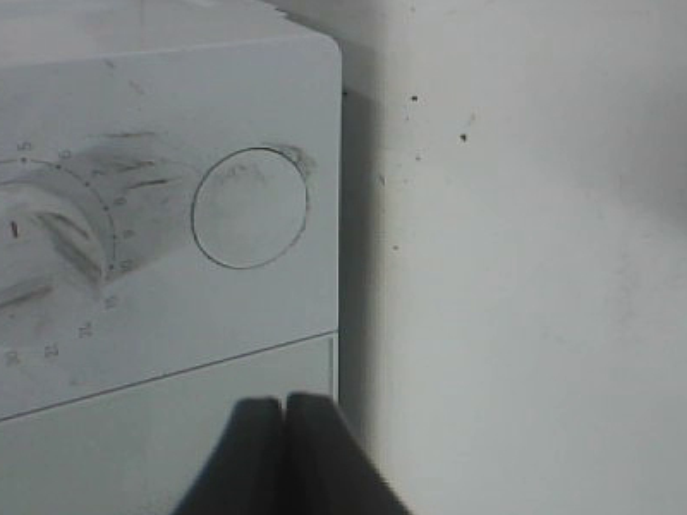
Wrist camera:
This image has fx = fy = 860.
Query: Which is nearer in depth, point [354, 273] or point [684, 301]? Tell me briefly.
Result: Weighing point [354, 273] against point [684, 301] for camera distance, the nearer is point [684, 301].
Query: What's the straight distance from point [553, 467] over to point [361, 383]? Tell me briefly.
Result: Measured in 3D, the distance from point [553, 467] to point [361, 383] is 9.6 cm.
Query: Find the distance between point [330, 107] and point [258, 224]. Tell me briefly.
Result: Taking depth into account, point [330, 107] and point [258, 224] are 3.8 cm apart.
Query: distance from camera to point [330, 107]? Tell me briefly.
Result: The camera is separated from point [330, 107] by 23.9 cm.
Query: Depth estimate for point [385, 145], please. Tell me briefly.
Result: The depth of point [385, 145] is 25.9 cm.
